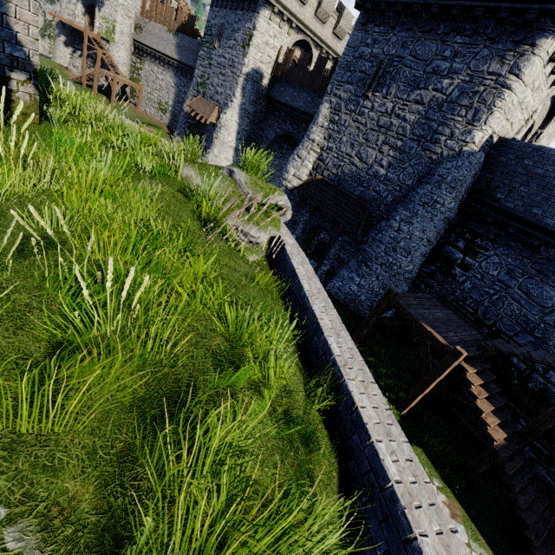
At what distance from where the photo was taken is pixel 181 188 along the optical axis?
6211 millimetres

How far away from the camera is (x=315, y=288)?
5199 mm

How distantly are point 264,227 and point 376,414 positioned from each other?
4.43m

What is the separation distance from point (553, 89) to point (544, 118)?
9.08ft

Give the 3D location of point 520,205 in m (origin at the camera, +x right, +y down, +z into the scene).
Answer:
(10.09, -3.00, 11.51)

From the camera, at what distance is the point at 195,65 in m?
31.7

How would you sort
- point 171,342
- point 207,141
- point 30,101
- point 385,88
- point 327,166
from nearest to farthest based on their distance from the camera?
point 171,342, point 30,101, point 385,88, point 327,166, point 207,141

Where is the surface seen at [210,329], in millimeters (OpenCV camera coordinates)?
(-773, 604, 3193)

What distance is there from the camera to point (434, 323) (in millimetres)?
10148

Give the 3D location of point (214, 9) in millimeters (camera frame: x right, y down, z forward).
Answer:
(-5954, -25419, 26281)

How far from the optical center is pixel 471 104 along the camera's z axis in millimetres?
11734

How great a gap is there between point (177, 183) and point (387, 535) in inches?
266

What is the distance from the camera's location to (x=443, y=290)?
14.2m

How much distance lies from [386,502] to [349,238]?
1463 cm

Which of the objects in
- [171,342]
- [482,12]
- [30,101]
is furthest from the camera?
[482,12]

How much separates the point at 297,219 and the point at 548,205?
12503 millimetres

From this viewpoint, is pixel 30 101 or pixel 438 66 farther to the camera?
pixel 438 66

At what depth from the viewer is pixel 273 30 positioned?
891 inches

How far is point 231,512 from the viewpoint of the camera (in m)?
1.72

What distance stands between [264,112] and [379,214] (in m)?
18.1

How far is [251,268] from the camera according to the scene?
5332 mm

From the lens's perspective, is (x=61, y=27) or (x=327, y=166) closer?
(x=327, y=166)

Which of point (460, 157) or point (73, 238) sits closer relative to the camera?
point (73, 238)
